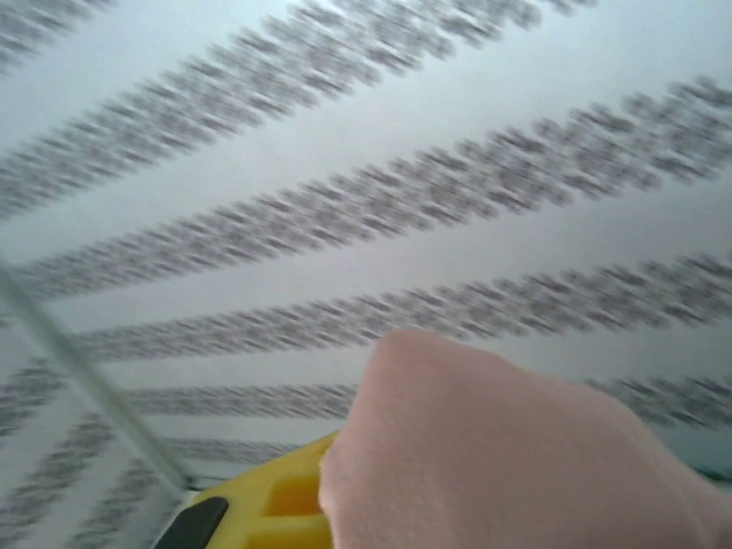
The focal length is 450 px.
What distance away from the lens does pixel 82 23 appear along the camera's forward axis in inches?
15.88

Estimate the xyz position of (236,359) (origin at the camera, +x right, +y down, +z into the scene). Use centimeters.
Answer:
(-18.3, 11.3, 63.3)

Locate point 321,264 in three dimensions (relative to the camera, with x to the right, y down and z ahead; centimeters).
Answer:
(-4.7, -1.6, 47.9)

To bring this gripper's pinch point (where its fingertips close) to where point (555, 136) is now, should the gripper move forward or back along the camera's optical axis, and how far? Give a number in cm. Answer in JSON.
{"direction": "forward", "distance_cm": 23.8}

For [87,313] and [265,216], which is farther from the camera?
[87,313]

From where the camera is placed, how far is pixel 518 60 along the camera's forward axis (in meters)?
0.311

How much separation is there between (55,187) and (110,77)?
0.194 meters

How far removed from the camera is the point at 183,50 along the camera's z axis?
388 mm

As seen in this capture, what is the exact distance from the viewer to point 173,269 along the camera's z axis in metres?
0.563

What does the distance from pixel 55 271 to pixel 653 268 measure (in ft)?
2.443

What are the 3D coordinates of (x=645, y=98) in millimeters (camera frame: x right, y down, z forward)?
(188, -121, 299)

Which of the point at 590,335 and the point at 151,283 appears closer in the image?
the point at 590,335

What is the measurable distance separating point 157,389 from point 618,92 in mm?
764

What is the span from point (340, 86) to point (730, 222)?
311 millimetres

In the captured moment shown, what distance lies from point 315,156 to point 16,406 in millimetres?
649

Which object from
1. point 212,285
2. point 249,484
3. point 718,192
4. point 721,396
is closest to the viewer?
point 249,484

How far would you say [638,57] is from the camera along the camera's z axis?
288 millimetres

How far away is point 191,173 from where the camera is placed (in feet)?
1.522

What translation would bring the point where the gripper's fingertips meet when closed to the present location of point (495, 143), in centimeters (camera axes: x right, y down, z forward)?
(10.0, -14.1, 25.5)

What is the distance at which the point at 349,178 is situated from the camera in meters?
0.409

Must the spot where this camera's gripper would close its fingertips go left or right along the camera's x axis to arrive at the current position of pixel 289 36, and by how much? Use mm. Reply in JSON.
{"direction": "left", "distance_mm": 61}

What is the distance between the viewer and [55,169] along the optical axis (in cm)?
52.5

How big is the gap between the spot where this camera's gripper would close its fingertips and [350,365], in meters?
0.472

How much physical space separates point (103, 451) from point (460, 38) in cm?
86.3

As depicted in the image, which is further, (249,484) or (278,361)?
(278,361)

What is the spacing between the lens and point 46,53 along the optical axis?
43.4cm

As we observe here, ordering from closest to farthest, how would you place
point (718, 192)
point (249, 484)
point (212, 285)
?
point (249, 484) → point (718, 192) → point (212, 285)
